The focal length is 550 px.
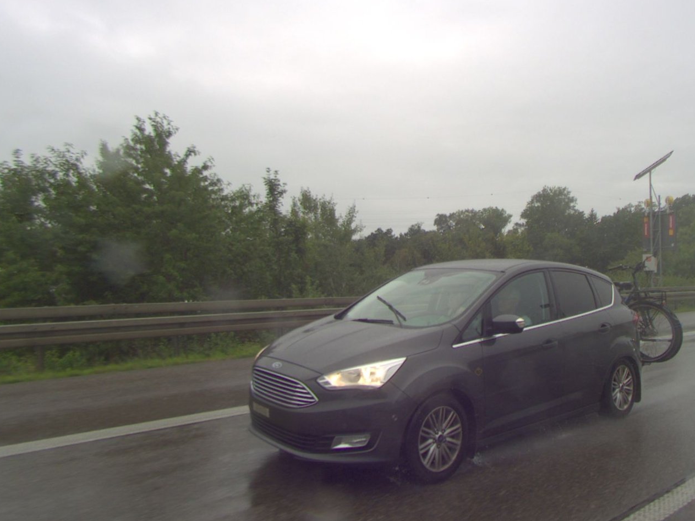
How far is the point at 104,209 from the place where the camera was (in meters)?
15.4

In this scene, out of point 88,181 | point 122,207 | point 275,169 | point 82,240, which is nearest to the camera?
point 122,207

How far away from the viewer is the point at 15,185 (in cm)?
1440

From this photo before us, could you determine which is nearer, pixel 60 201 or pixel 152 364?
pixel 152 364

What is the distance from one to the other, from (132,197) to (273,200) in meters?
6.48

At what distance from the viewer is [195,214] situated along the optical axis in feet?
45.4

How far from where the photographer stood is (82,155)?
15.5m

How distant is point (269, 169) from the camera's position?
67.8ft

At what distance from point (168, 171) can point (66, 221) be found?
300cm

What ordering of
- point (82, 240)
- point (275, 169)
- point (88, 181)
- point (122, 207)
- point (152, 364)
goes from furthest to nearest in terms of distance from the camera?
point (275, 169) → point (88, 181) → point (82, 240) → point (122, 207) → point (152, 364)

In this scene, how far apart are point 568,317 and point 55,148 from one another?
1469cm

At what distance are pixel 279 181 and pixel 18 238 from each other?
9.17 metres

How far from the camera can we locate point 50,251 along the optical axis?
1433 cm

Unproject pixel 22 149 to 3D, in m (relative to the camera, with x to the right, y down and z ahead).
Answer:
(-9.16, -3.03, 16.36)

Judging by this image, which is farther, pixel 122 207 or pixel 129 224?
pixel 129 224

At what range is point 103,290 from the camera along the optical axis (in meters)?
15.6

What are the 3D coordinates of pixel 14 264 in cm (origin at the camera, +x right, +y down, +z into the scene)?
(-730, 9, 1271)

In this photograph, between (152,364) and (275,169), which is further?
(275,169)

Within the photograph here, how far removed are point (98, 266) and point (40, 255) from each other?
2718 mm

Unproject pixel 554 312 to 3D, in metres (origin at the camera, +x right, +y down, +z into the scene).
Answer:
(1.99, 0.48, 5.09)

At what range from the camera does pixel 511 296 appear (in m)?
4.38

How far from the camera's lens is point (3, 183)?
1606 centimetres

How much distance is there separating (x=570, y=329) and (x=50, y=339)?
23.5ft
